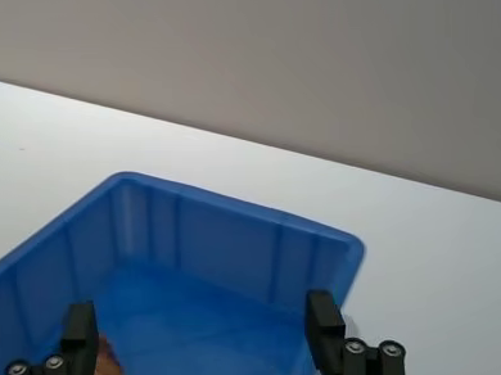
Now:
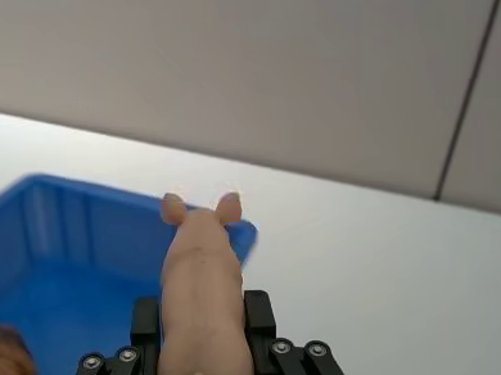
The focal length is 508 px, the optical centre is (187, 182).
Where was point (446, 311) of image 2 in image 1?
out of view
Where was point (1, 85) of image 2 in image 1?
[87, 75]
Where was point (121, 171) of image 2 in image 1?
[207, 168]
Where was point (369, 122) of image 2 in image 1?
[485, 124]
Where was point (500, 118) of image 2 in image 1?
out of view
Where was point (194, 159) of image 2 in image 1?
[283, 158]
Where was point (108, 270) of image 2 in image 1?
[196, 275]
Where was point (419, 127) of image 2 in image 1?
out of view
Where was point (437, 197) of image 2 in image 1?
out of view
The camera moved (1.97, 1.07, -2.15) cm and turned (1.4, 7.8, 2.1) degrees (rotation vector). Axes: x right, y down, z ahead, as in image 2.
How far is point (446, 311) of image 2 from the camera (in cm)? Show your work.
In image 1: out of view, so can't triangulate
Depth: about 36.9 cm
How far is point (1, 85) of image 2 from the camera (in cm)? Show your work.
In image 1: (87, 75)
Lens distortion: small
Without the rotation = (87, 75) rotated by (-1.4, -7.8, -2.1) degrees = (10, 89)
Shift in x = 10 - 1 = 9 px, too small to triangulate
Depth: about 64.8 cm
